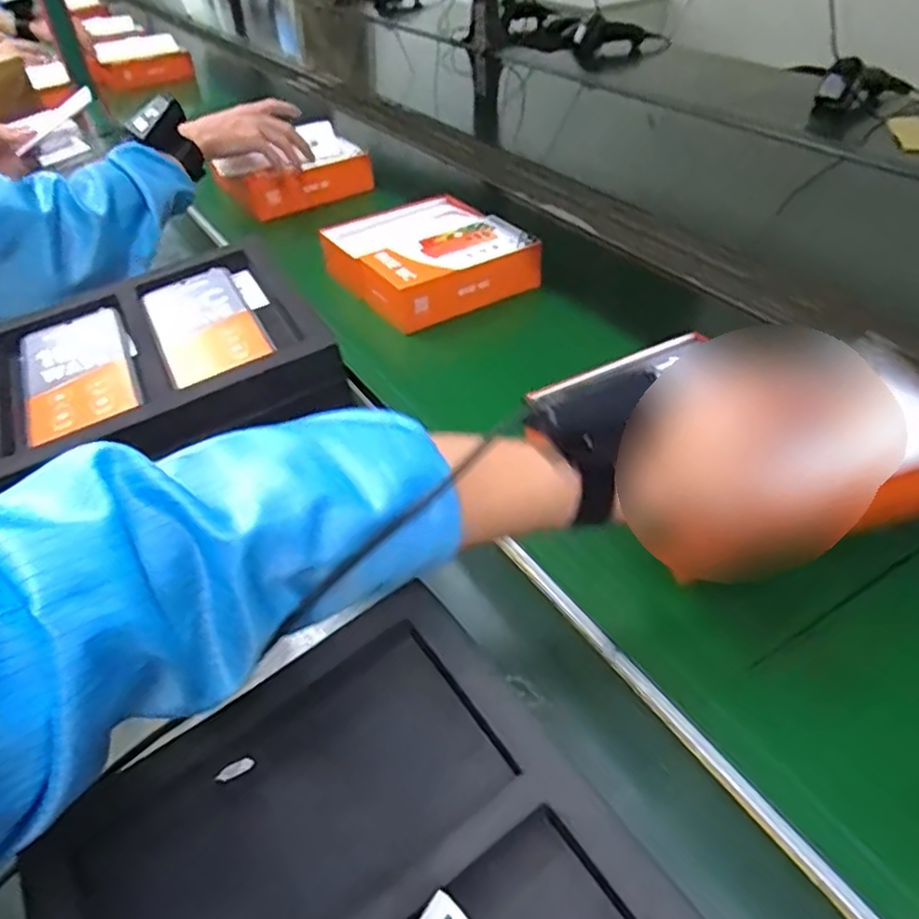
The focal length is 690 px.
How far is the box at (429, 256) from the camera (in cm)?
80.8
